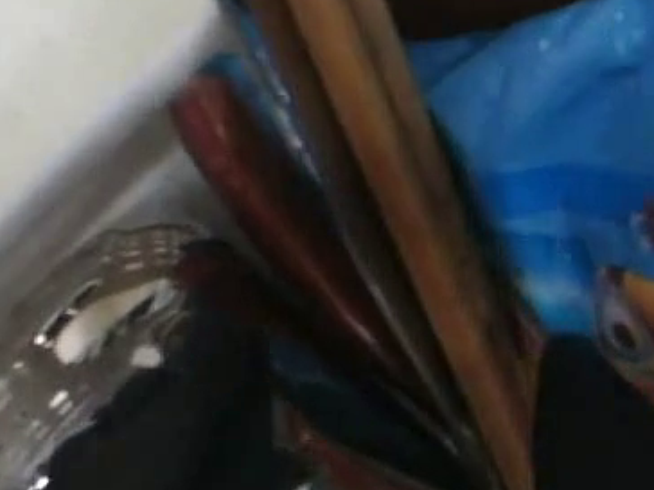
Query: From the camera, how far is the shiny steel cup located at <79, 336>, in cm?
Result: about 14.9 cm
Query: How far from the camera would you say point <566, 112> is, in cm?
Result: about 11.5 cm
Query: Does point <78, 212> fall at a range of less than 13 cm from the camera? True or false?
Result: false
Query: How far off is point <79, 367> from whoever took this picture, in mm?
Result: about 146 mm
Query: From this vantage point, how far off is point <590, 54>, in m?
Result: about 0.114 m
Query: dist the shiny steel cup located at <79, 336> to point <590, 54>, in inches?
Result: about 3.6 in
